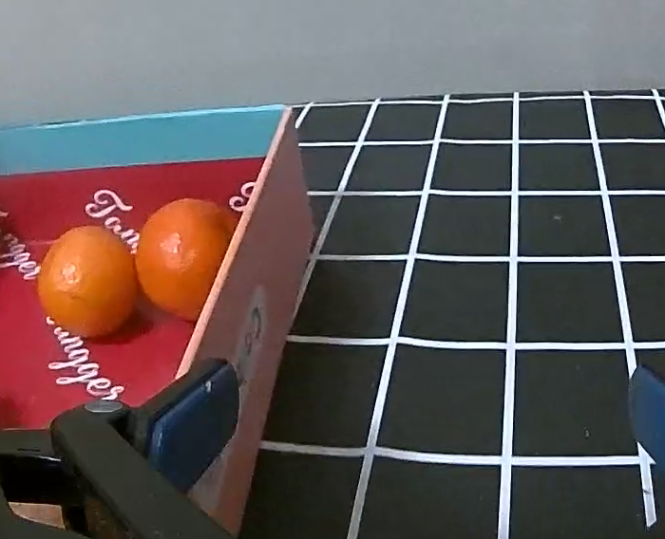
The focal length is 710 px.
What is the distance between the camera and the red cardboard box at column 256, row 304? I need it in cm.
The red cardboard box at column 256, row 304 sits about 20.9 centimetres away.
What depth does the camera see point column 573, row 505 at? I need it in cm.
About 17.5 centimetres.
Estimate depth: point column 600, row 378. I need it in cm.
20.8 centimetres, roughly.
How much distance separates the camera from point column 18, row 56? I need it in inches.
It's about 18.8 inches away.
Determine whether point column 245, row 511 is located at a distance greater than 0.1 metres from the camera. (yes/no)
yes
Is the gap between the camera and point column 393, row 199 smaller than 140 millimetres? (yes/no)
no
